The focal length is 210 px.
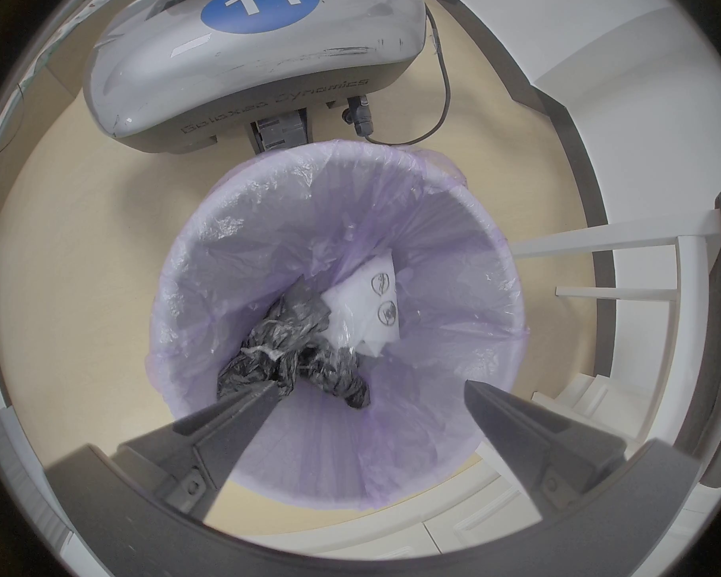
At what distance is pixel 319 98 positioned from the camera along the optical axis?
156mm

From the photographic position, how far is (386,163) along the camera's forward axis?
0.101 meters

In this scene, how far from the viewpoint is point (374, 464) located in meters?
0.119

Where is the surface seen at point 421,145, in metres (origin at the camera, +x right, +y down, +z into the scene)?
(0.127, -0.299, 0.367)

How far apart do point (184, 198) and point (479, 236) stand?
16.58 inches

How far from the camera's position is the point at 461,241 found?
0.134 metres

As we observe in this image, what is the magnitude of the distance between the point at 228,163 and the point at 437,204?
0.356 metres

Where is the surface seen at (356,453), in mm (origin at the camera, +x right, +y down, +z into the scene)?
(-3, 122, 128)

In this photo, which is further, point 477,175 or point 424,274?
point 477,175

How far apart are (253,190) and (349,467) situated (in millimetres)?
180

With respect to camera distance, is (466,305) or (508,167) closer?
(466,305)

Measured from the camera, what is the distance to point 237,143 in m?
0.283

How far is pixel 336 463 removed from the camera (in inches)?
4.70

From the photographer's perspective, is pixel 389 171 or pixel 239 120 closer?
pixel 389 171

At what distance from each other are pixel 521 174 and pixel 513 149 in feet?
0.273

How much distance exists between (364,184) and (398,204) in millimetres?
30

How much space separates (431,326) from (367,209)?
0.367 ft

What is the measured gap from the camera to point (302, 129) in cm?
20.5

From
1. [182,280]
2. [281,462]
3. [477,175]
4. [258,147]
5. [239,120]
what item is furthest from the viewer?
[477,175]

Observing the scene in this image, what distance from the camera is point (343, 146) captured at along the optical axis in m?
0.091

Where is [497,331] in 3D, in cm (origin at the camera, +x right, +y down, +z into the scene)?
(9.8, 3.1, 12.9)

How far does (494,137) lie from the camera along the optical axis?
424 mm

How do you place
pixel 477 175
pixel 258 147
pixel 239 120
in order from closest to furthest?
pixel 239 120 < pixel 258 147 < pixel 477 175
